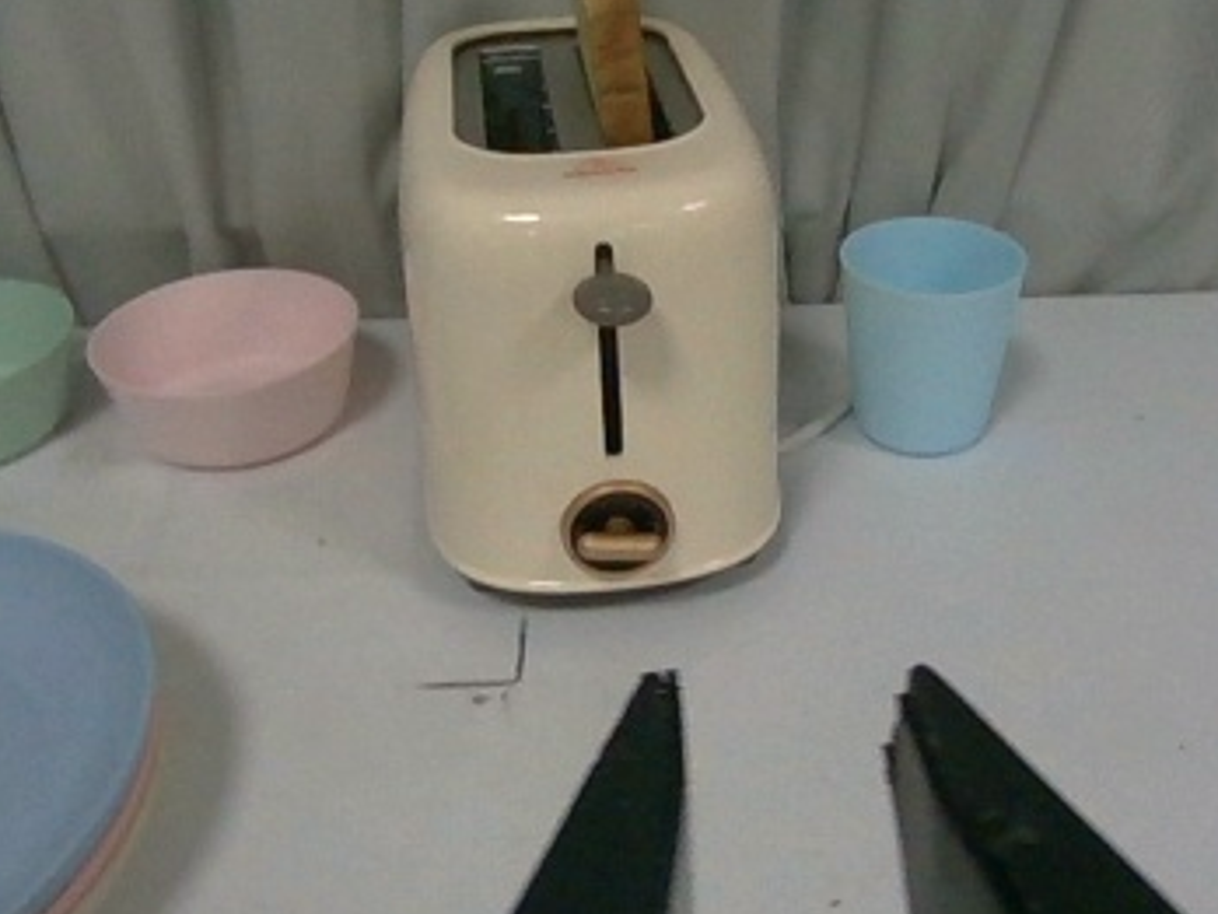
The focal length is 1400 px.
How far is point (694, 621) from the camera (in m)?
0.52
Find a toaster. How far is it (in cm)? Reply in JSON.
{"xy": [593, 281], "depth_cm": 43.7}
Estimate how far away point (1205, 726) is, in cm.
46.4
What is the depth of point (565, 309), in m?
0.46
